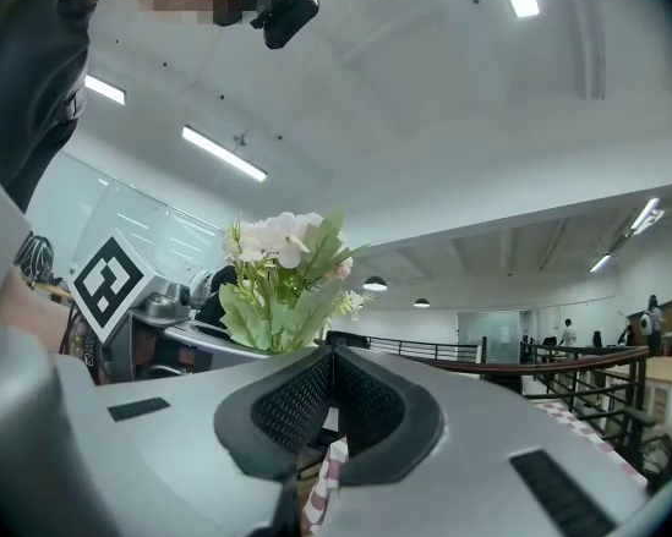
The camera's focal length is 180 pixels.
distance camera the spot at column 258, row 135
2.34m.
Checking: how far is the spot at column 353, row 113 from my camera right now?
1.89m.
What is the depth value of the spot at column 277, row 387?
0.06m.
Figure out whether the spot at column 261, row 162 or the spot at column 269, row 257 is nearer the camera.
The spot at column 269, row 257.
Please report the distance between the lens and the spot at column 386, row 196.
2.08m.
